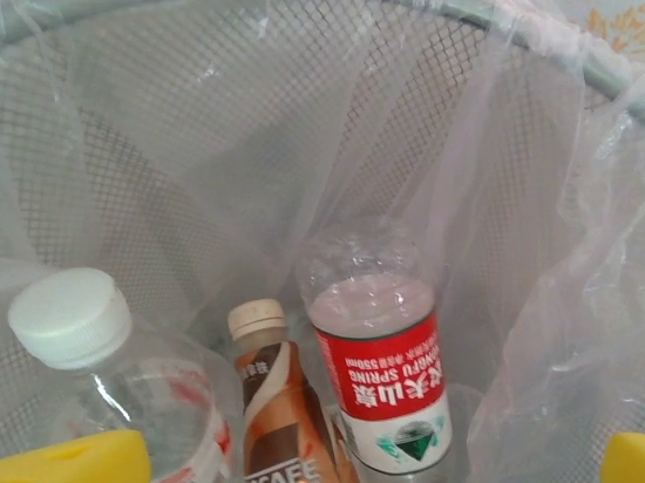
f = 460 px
Question: Tell me which way, left or right, the TCP should go for the brown-label bottle located at 280,470.
Answer: left

Question: How far is the fingertip position from the red-and-white bottle located at 380,386?
Answer: 5.0 inches

Question: Given the gripper's current pointing direction, how far ahead of the fingertips is the brown-label bottle located at 280,470?
Answer: 4.0 inches

